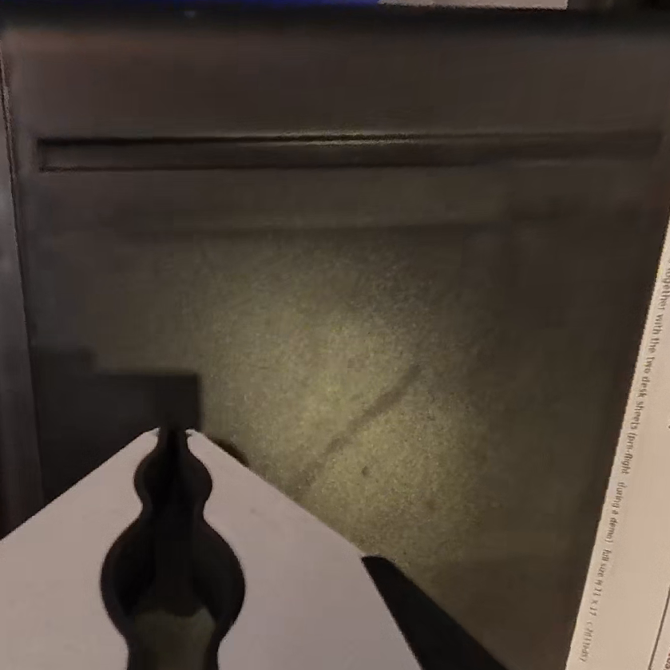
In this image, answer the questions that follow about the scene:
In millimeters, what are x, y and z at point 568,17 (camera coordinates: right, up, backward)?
(43, 60, -170)

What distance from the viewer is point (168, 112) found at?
0.141 metres

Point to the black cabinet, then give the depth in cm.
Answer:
(325, 201), 15.4 cm

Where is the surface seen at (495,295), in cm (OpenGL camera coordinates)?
(3.4, 0.6, -17.0)

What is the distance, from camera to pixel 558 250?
17.3 centimetres

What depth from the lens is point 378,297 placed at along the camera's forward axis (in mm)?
160

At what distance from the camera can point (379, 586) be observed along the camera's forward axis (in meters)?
0.088

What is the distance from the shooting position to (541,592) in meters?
0.188

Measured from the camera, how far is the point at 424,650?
0.078 metres

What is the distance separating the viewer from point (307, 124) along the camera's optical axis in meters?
0.151

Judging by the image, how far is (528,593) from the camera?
0.612 ft
